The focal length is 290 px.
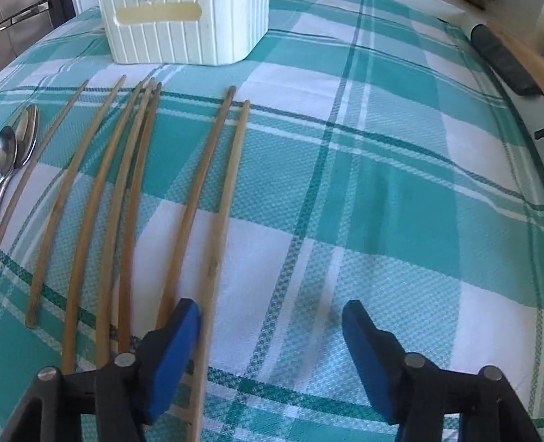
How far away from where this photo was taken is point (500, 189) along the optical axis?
17.4 cm

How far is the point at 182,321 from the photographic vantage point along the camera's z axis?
0.311ft

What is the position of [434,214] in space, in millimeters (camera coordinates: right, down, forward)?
(102, -5, 158)

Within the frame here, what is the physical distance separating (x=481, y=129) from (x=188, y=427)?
32.5cm

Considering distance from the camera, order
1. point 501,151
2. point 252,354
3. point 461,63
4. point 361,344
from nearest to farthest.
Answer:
point 361,344
point 252,354
point 501,151
point 461,63

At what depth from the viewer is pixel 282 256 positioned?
14.1cm

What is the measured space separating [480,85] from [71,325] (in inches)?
18.51

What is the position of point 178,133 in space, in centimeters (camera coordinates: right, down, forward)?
(-6.5, -6.1, 18.4)

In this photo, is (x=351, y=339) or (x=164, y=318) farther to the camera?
(x=164, y=318)

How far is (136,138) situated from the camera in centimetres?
17.9

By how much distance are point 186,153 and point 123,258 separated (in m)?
0.078

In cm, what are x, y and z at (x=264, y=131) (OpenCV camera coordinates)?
(-0.5, -6.1, 18.8)

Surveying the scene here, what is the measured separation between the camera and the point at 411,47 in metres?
0.304

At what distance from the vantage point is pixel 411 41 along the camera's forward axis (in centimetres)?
31.8

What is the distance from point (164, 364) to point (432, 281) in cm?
13.5

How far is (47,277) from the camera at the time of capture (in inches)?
4.87

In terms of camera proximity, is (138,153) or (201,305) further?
(138,153)

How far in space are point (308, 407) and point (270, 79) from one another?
236 mm

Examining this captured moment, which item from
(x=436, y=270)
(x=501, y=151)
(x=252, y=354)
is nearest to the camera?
(x=252, y=354)

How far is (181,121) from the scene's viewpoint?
0.628 ft

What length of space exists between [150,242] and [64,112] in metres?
0.185

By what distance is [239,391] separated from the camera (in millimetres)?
106

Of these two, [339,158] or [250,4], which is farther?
[250,4]
